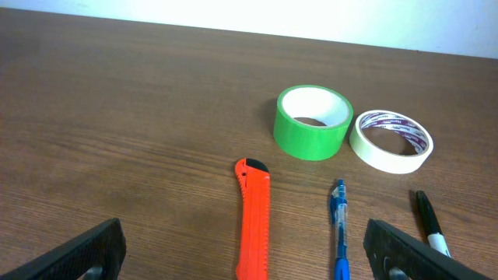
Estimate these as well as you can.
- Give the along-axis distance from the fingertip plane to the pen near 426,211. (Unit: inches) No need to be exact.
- 5 in
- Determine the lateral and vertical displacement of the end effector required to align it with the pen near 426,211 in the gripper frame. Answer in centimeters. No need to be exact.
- right: 18 cm / down: 10 cm
